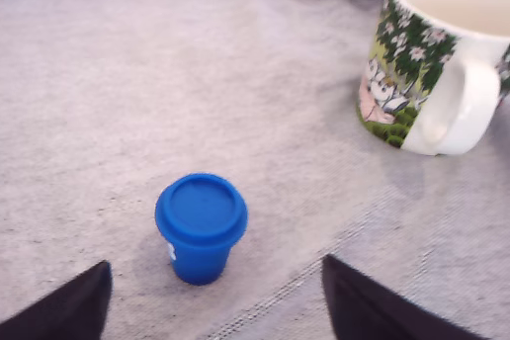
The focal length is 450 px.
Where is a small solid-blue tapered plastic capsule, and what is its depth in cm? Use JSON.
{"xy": [202, 227], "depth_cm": 16.5}
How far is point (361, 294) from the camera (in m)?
0.10
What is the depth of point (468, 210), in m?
0.22
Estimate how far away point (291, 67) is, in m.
0.31
